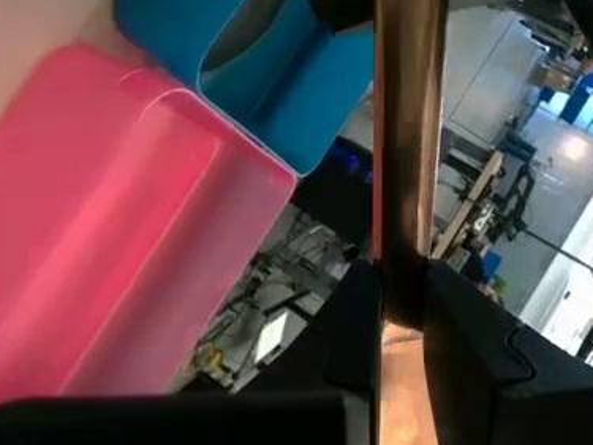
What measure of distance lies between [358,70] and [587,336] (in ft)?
12.301

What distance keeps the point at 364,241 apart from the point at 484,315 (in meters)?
2.651

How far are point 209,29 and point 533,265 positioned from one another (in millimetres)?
4048

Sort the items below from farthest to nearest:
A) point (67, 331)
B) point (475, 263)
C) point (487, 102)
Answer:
point (487, 102)
point (475, 263)
point (67, 331)

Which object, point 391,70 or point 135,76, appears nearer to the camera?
point 391,70

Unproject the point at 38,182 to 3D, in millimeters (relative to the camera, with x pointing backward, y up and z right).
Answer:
(-227, 17, -106)

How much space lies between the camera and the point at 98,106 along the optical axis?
0.224 meters

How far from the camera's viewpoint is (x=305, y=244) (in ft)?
10.477

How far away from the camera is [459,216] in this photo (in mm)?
2806

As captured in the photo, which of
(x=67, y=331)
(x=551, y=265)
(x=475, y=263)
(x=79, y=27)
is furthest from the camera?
(x=551, y=265)

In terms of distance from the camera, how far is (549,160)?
384.1 cm

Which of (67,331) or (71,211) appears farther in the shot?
(67,331)

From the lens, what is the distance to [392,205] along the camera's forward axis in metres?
0.097

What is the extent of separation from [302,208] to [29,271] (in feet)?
8.646

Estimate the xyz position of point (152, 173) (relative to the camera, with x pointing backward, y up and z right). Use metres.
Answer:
(-0.356, 0.033, -0.094)

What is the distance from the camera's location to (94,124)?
0.223m

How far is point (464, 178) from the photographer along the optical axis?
10.899ft

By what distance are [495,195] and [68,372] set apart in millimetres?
3089

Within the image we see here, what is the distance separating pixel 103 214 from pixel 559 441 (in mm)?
326

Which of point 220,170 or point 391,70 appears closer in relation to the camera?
point 391,70

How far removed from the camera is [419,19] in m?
0.086

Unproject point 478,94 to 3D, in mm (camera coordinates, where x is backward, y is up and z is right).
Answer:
(-4112, 1070, 1519)

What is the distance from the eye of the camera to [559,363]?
6.3cm
